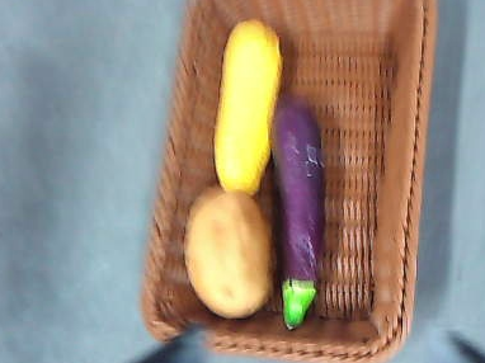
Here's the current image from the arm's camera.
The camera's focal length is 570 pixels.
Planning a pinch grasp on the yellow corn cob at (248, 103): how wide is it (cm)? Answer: 4.4 centimetres
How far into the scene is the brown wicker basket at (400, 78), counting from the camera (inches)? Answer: 17.4 inches
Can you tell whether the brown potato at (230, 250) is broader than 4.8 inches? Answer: No
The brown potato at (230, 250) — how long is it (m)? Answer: 0.092 metres
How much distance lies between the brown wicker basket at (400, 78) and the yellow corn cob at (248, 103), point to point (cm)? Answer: 11.9 centimetres
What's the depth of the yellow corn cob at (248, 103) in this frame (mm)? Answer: 441 millimetres
